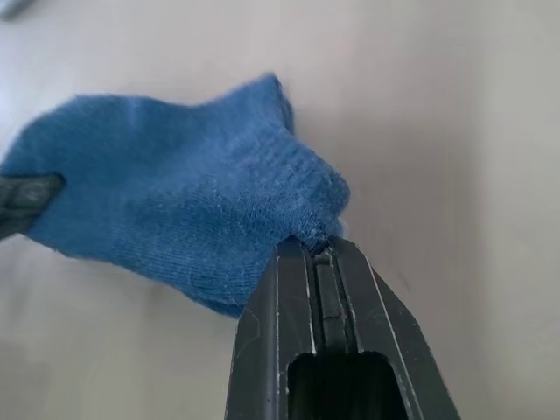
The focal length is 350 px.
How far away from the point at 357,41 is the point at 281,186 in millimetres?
91

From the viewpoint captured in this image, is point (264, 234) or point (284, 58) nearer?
point (264, 234)

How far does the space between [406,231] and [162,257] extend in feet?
0.281

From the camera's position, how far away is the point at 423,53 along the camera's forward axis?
5.41 inches

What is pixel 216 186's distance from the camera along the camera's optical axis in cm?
11.6

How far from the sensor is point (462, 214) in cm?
11.4

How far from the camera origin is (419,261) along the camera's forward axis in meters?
0.113

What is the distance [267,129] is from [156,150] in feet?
0.201

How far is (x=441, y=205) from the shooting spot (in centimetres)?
11.7

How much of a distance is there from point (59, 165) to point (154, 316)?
0.084 metres

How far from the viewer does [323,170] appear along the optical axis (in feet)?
0.321

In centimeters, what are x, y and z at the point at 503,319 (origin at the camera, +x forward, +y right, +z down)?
(10.1, 6.7, 3.2)

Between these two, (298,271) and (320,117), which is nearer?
(298,271)

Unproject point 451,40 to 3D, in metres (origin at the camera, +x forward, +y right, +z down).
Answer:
(0.135, 0.069, -0.067)

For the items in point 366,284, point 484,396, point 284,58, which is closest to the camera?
point 366,284

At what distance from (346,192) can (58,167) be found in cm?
13.9

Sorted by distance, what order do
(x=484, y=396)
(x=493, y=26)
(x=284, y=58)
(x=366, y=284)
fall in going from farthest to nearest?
1. (x=284, y=58)
2. (x=493, y=26)
3. (x=484, y=396)
4. (x=366, y=284)

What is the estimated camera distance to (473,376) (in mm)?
99

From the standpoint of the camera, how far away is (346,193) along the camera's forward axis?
0.322 ft

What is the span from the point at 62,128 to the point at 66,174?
0.85 inches

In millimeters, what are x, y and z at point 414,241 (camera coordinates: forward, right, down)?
(116, 46, 11)

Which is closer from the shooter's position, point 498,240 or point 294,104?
point 498,240

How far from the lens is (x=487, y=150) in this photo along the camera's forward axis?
0.385ft
